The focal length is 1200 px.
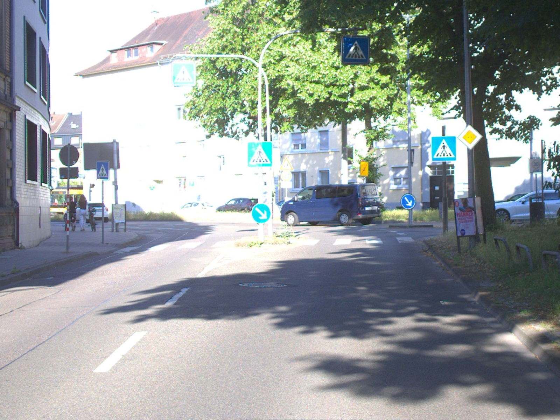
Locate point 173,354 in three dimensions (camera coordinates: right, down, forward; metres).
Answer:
(-1.00, 1.35, 11.26)

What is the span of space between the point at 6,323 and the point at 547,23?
11.0m

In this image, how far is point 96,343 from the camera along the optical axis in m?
12.2

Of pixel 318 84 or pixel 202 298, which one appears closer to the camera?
pixel 202 298

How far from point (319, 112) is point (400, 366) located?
62.1m

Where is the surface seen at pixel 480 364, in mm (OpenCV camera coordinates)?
(1812, 1386, 10846)

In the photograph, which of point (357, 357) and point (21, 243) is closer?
point (357, 357)

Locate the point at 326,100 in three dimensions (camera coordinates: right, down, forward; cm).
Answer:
(229, -543, 5975)

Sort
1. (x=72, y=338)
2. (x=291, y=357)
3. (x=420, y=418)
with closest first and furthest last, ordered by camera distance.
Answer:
1. (x=420, y=418)
2. (x=291, y=357)
3. (x=72, y=338)

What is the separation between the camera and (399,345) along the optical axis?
40.0 ft

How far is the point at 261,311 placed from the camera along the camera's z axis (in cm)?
1548

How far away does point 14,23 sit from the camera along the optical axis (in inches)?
1326

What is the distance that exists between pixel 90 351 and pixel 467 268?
1219cm

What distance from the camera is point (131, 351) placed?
1148 cm

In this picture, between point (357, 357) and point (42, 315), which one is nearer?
point (357, 357)

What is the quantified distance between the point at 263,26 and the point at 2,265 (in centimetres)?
4248

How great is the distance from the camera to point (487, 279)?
19.8 meters

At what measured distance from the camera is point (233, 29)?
66.0 m

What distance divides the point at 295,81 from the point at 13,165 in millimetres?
31753

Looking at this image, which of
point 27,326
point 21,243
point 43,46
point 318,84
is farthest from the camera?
point 318,84

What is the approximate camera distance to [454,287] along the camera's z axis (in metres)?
19.9

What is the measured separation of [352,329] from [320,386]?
4.07 meters

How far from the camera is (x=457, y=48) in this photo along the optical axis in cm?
3223
